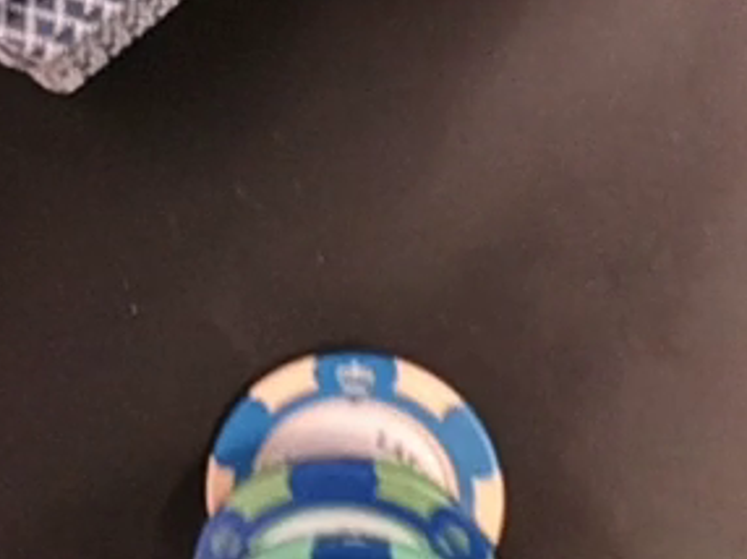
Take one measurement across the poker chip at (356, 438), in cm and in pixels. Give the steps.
Real size ≈ 3.6 cm
Edge pixels: (223, 424), (495, 454)
Size in pixels = √((495 − 223)² + (454 − 424)²) = 274 px
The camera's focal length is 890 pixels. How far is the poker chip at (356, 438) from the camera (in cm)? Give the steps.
Depth = focal length × real size / size in pixels = 890 × 3.6 / 274 = 11.7 cm
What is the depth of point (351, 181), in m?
0.116
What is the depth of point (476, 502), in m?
0.114
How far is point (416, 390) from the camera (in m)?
0.114
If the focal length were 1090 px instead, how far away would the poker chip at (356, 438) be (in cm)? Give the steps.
Depth = focal length × real size / size in pixels = 1090 × 3.6 / 274 = 14.3 cm
